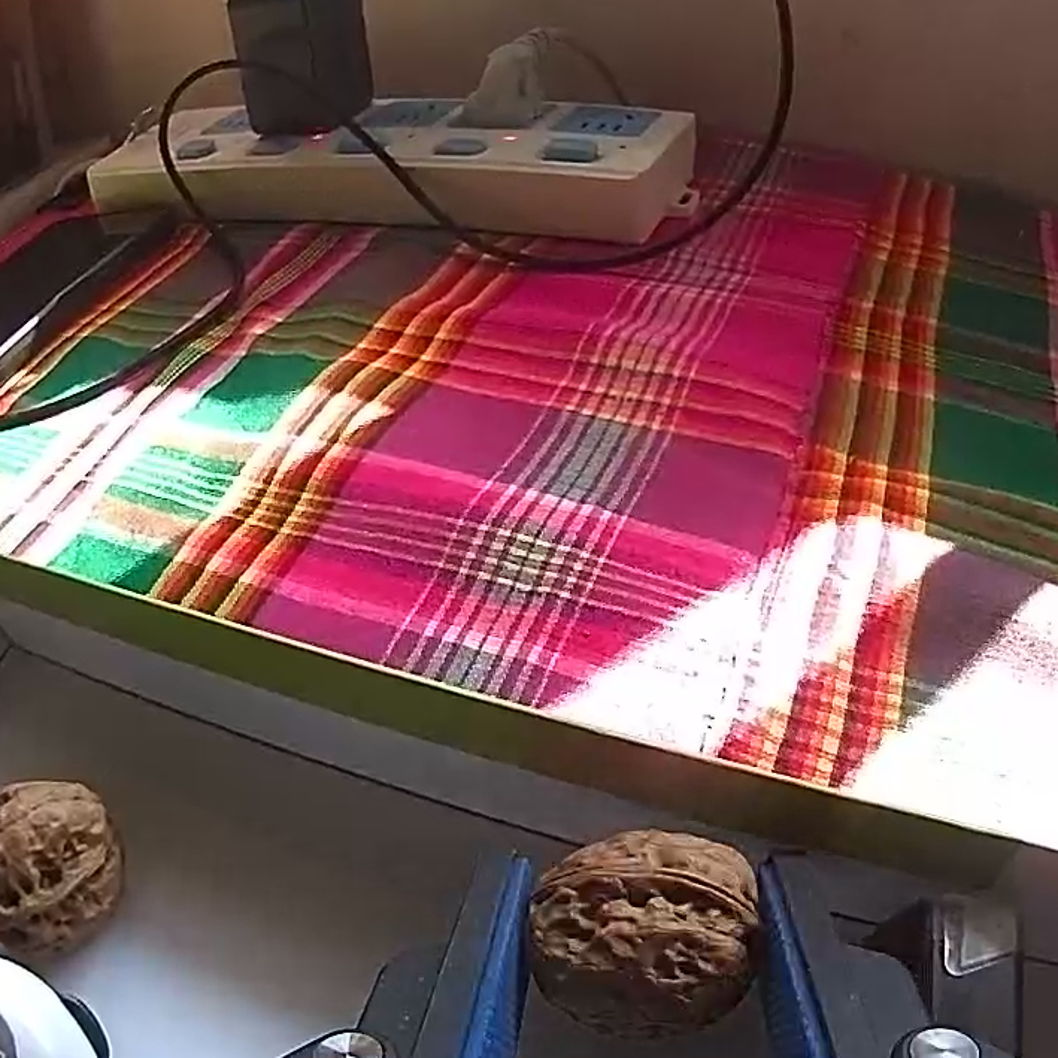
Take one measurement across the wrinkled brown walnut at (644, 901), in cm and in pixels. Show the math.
Actual span ≈ 2.6 cm
Opposite edges: (644, 828), (644, 1036)
Span in the image = 1036 − 828 = 208 px
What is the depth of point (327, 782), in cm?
15.5
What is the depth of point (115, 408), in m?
0.23
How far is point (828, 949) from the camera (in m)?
0.10
